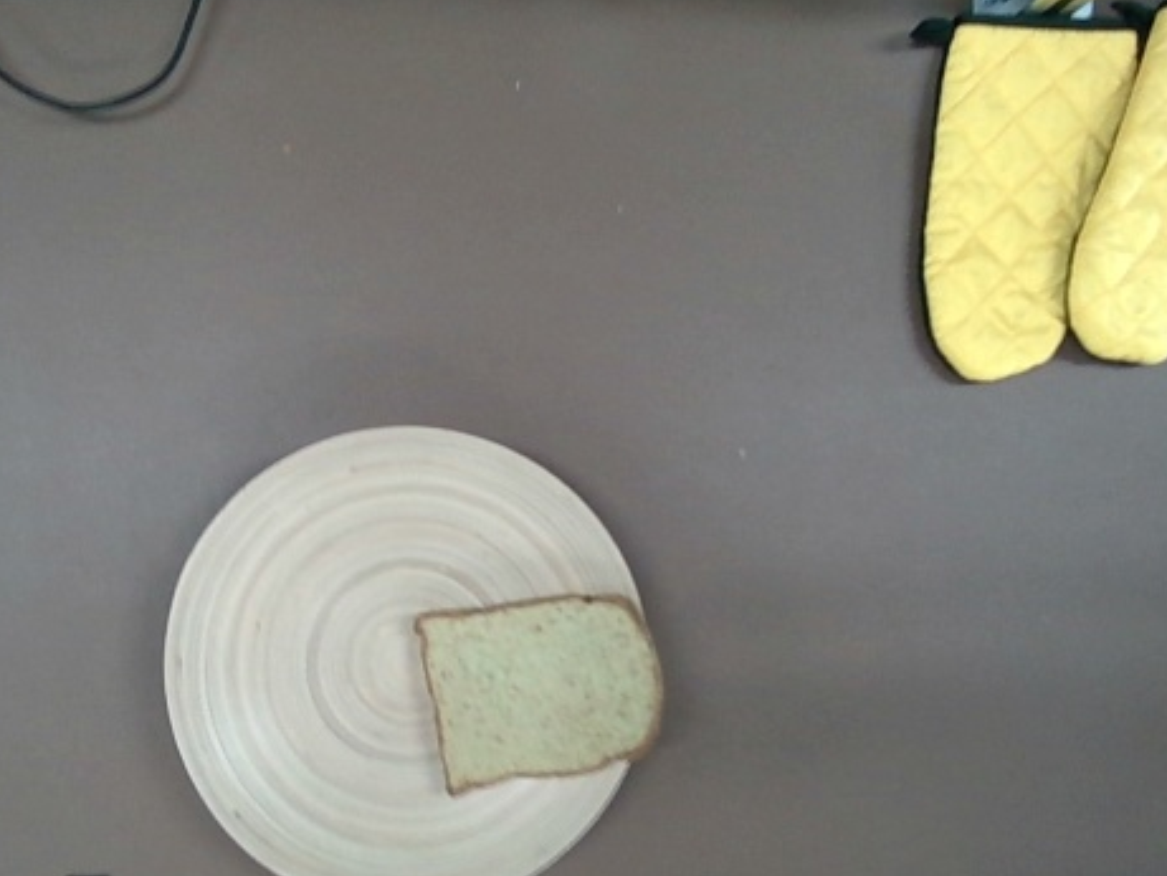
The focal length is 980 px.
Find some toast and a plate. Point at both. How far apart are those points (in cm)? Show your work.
Toast: pixel (540, 692), depth ≈ 62.3 cm
Plate: pixel (294, 707), depth ≈ 63.6 cm
Offset in the image plane ≈ 15.8 cm
Depth offset = 63.6 - 62.3 = 1.3 cm
Distance = √(offset in the image plane² + depth offset²) = √(15.8² + 1.3²) = 15.9 cm
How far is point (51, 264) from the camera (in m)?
0.63
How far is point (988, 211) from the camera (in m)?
0.64
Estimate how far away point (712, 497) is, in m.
0.65
